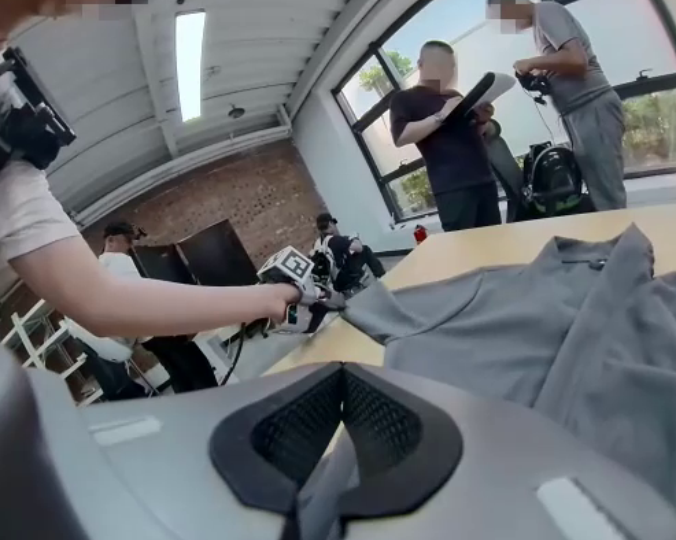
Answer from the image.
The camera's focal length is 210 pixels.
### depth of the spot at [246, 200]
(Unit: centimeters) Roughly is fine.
287 centimeters.

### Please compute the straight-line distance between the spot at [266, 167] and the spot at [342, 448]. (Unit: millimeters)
3534 millimeters.

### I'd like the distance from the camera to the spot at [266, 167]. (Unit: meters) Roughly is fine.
2.99 meters.

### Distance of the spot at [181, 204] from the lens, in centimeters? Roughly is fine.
243 centimeters.

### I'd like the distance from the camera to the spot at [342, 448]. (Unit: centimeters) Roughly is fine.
17 centimeters.

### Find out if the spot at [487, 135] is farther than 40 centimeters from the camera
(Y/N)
Y.

